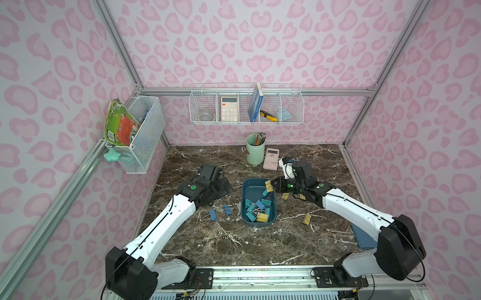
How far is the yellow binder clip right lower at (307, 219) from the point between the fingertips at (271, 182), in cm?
25.7
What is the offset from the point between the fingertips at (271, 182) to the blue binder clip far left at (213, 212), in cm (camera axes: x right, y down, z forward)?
-27.5, 15.7, 7.4
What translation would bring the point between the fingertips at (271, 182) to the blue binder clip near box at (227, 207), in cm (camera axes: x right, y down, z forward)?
-21.0, 13.8, 9.4
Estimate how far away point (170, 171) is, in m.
1.11
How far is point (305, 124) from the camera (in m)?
1.16
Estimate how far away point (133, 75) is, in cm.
88.2
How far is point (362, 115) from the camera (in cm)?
106.9
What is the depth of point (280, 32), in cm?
79.5
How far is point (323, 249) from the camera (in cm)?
82.3
